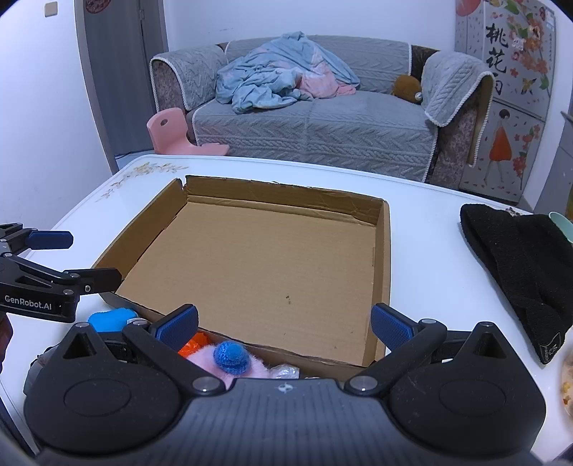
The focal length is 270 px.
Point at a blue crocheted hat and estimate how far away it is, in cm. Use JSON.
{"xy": [231, 357], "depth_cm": 17.3}
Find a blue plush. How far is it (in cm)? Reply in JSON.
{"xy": [107, 321], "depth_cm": 22.1}
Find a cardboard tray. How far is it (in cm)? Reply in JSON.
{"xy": [251, 258], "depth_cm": 33.0}
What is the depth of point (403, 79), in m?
1.164
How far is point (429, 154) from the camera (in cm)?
98.4
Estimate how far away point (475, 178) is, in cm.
115.4
